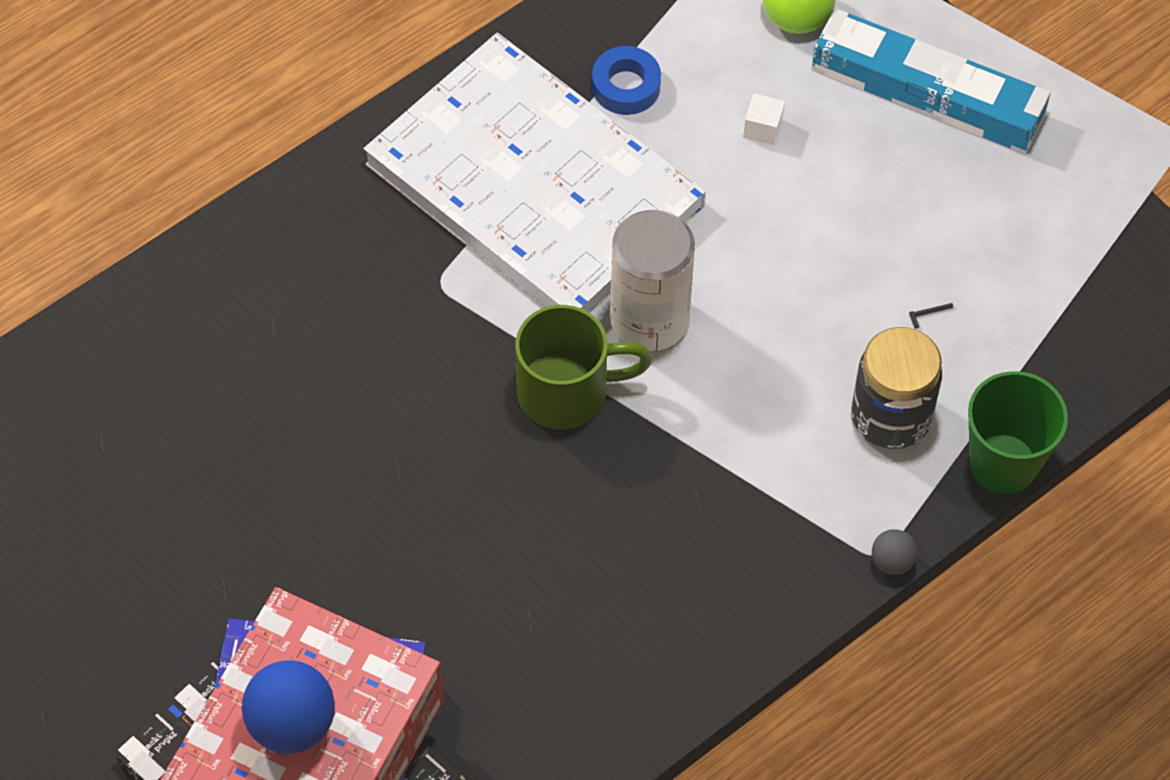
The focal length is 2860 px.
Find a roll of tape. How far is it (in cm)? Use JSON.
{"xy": [623, 97], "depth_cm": 246.6}
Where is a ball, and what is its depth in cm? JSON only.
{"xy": [894, 552], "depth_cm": 224.0}
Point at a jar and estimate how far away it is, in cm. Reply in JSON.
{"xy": [897, 387], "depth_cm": 224.3}
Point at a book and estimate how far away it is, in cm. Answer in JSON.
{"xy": [527, 173], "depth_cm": 242.1}
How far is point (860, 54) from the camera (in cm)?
246.9
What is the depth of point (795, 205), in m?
2.436
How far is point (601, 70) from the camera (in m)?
2.480
